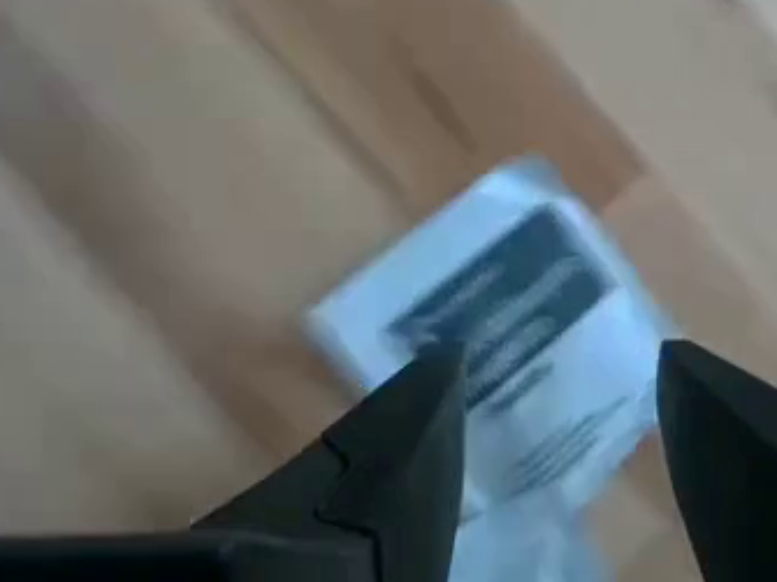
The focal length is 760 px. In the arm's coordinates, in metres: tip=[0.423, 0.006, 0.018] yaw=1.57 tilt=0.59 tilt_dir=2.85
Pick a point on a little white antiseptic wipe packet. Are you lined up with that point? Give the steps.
Little white antiseptic wipe packet: at (504, 281)
Going straight down, the gripper lands at: (534, 372)
Gap right in the image ≈ -0.005 m
Gap up in the image ≈ 0.016 m
Image right, in the arm's axes = (cos(yaw), sin(yaw)) = (cos(1.57), sin(1.57)) = (0.001, 1.000)
Image up, in the arm's axes = (-sin(yaw), cos(yaw)) = (-1.000, 0.001)
Move = gap right · image right + gap up · image up = -0.005 · (0.001, 1.000) + 0.016 · (-1.000, 0.001) = (-0.016, -0.005) m
Target = tip + move = (0.423, 0.006) + (-0.016, -0.005) = (0.407, 0.001) m
Distance to move = √((-0.016)² + (-0.005)²) = 0.017 m
Lined up (within 0.02 m)? 0.017 < 0.02, so yes
